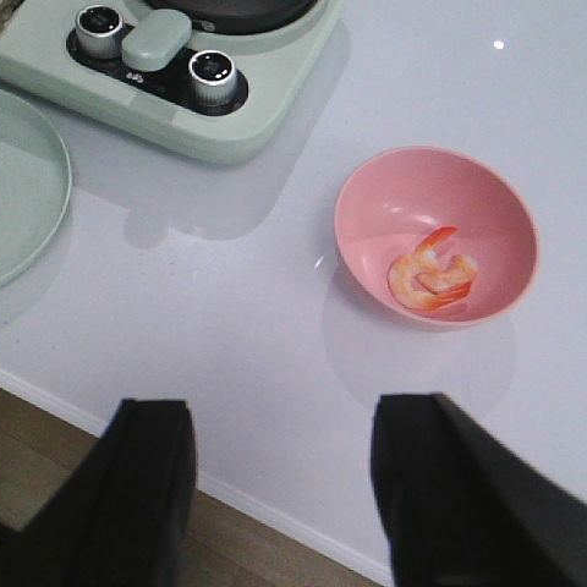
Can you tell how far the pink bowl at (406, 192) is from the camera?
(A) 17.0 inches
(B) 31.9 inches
(A)

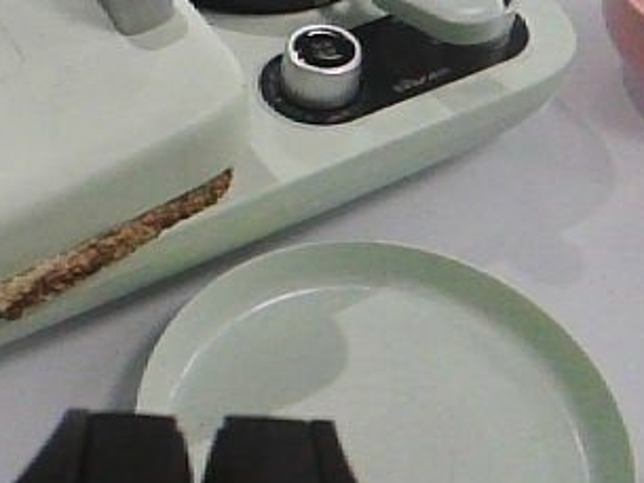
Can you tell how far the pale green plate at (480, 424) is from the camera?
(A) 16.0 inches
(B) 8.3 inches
(A)

